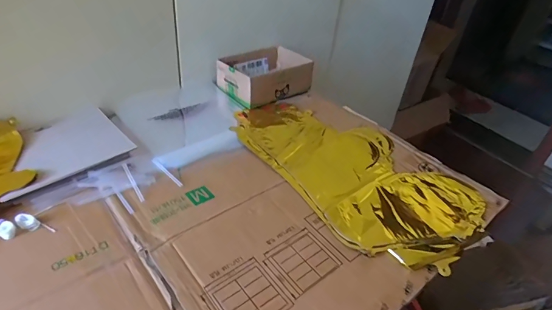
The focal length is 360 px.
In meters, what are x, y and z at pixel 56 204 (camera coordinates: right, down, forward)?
(-0.309, 0.070, 0.510)

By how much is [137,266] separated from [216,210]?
129mm

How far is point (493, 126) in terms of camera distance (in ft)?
8.159

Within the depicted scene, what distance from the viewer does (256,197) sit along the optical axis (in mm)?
547

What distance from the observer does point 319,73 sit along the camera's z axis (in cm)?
133.9

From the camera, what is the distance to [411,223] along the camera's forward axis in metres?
0.539

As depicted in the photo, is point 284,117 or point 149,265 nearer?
point 149,265

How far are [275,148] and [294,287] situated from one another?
275 millimetres

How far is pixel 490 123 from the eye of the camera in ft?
8.021

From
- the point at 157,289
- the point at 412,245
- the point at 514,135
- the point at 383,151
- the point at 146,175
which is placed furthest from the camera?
the point at 514,135

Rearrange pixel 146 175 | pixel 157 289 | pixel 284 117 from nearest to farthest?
pixel 157 289 < pixel 146 175 < pixel 284 117

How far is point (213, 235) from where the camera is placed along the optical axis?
1.604 ft

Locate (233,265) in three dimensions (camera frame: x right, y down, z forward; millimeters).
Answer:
(-53, 140, 457)

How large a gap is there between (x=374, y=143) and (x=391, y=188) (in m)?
0.140

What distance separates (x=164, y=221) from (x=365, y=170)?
13.81 inches

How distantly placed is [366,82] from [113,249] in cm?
107.0

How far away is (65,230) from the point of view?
480 millimetres

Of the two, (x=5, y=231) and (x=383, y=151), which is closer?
(x=5, y=231)

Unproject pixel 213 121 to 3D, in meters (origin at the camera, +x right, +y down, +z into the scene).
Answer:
(-0.153, -0.083, 0.889)

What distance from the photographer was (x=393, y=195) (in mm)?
579

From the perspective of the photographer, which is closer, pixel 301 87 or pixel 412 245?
pixel 412 245

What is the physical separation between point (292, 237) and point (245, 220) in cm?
7.0

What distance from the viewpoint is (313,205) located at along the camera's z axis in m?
0.549
